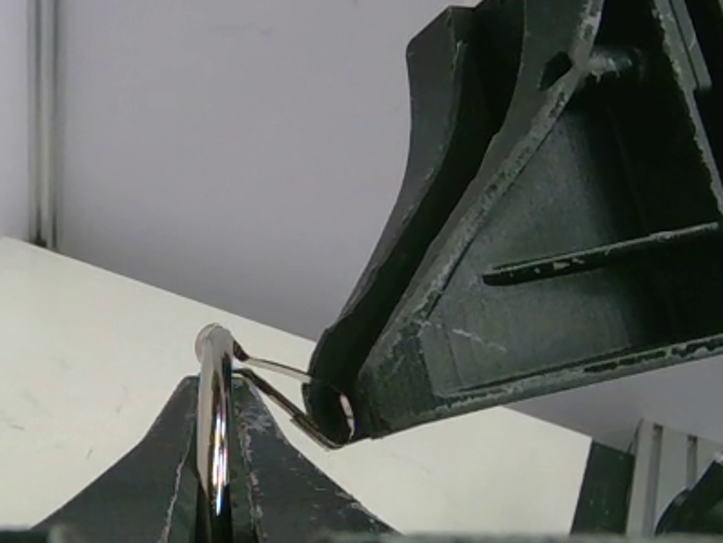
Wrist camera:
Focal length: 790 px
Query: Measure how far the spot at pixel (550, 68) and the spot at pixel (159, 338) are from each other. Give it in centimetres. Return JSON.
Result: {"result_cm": 64.8}
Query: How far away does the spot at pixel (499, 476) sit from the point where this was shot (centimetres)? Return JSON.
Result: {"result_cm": 66.4}
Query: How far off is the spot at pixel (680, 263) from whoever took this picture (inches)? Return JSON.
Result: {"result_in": 6.9}
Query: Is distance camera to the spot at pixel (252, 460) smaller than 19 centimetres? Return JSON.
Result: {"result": true}
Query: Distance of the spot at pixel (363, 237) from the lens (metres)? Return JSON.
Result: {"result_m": 0.817}
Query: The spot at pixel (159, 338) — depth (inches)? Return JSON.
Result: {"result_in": 30.2}
